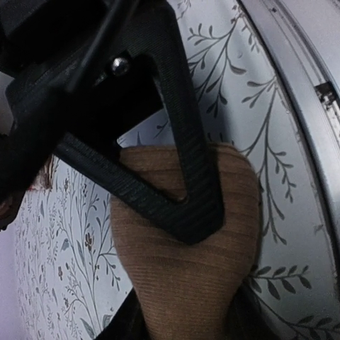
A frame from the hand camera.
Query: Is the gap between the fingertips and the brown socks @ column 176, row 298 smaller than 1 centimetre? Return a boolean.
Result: false
